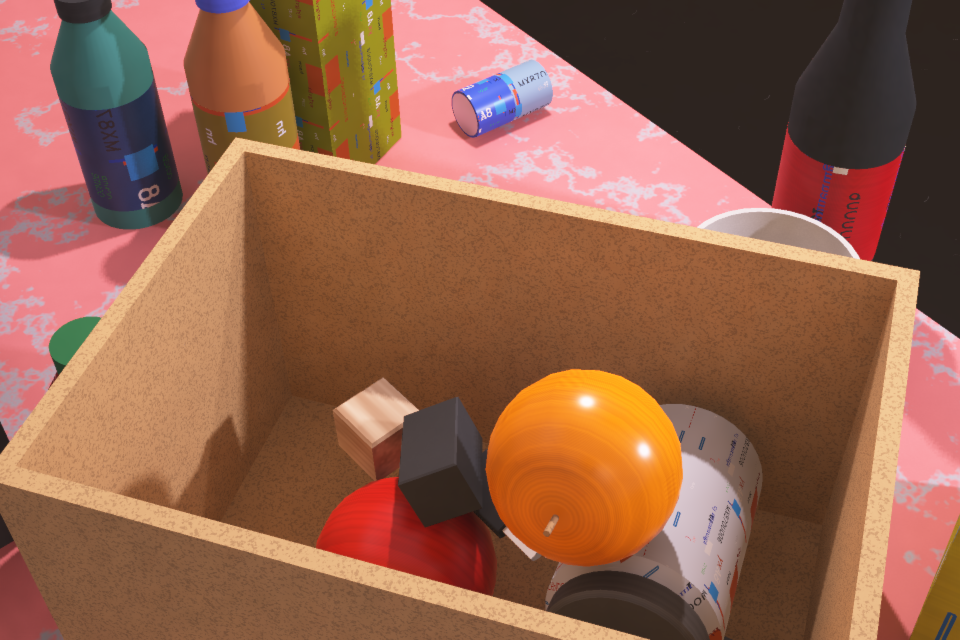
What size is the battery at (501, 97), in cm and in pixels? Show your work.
Real size ≈ 6.8 cm
Edges: (455, 118), (548, 77)
Apparent size = √((548 − 455)² + (118 − 77)²) = 102 px
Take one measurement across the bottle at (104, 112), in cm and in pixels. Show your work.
Real size ≈ 5.5 cm
Edges: (66, 122), (159, 99)
Apparent size = √((159 − 66)² + (122 − 99)²) = 96 px
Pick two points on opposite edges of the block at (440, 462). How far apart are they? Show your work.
Real size ≈ 5.1 cm
Edges: (440, 403), (440, 522)
Apparent size = 522 − 403 = 119 px
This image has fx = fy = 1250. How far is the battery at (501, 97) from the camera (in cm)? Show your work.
Depth = focal length × real size ÷ apparent size = 1250 × 6.8 ÷ 102 = 83.3 cm
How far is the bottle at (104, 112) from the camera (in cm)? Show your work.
Depth = focal length × real size ÷ apparent size = 1250 × 5.5 ÷ 96 = 71.6 cm
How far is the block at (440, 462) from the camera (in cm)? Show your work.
Depth = focal length × real size ÷ apparent size = 1250 × 5.1 ÷ 119 = 53.6 cm
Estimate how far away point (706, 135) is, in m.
2.134
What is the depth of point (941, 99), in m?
2.193
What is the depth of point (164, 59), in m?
0.908
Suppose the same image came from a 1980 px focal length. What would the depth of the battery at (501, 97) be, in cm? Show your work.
Depth = focal length × real size ÷ apparent size = 1980 × 6.8 ÷ 102 = 132.0 cm
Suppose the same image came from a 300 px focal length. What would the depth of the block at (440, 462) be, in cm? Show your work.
Depth = focal length × real size ÷ apparent size = 300 × 5.1 ÷ 119 = 12.9 cm
